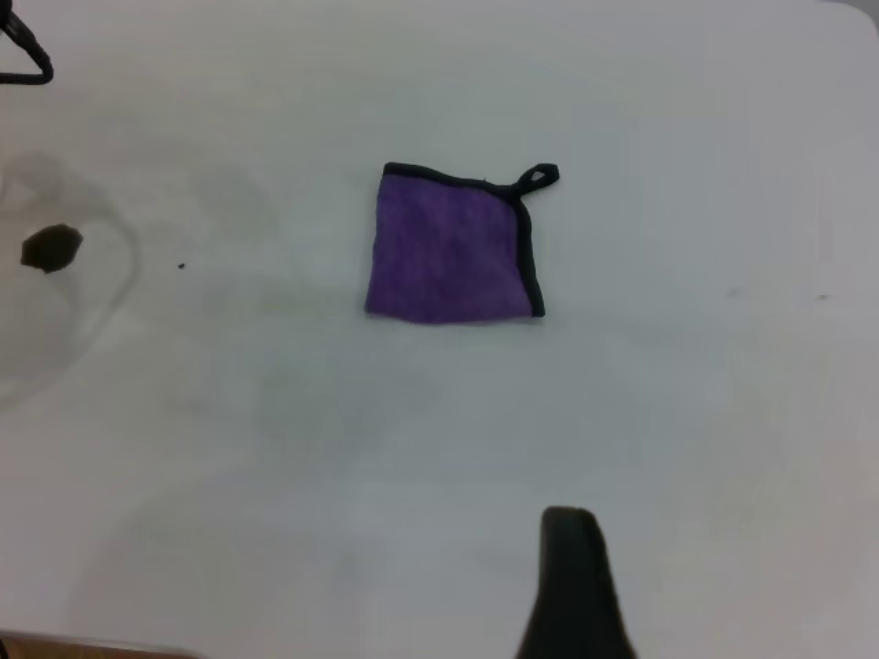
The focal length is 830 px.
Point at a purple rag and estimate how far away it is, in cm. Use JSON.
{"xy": [453, 257], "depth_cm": 55.9}
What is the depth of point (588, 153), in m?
0.620
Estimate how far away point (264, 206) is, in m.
0.594
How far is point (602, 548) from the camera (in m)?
0.471
